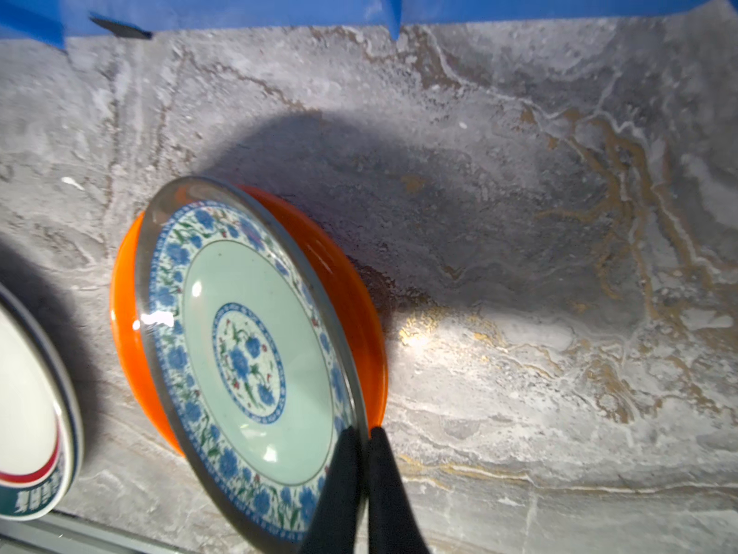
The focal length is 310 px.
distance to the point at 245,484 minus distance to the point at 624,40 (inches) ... 1.8
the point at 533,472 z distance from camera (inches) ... 6.0
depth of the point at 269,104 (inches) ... 5.3
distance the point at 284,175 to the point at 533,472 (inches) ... 7.0
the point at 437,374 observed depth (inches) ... 5.9
